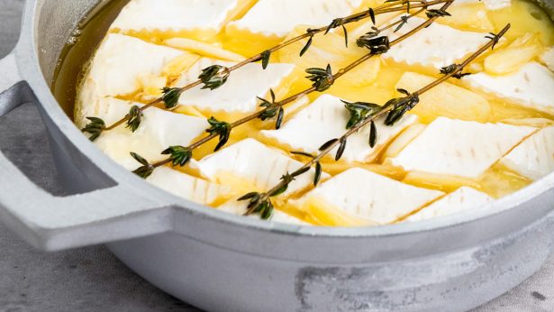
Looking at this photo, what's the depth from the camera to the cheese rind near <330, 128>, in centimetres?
38.5 centimetres
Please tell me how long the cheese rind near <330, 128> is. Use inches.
1.4 inches
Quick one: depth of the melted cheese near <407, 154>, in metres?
0.378 metres
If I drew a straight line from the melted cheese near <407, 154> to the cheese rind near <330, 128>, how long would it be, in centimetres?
1.9 centimetres
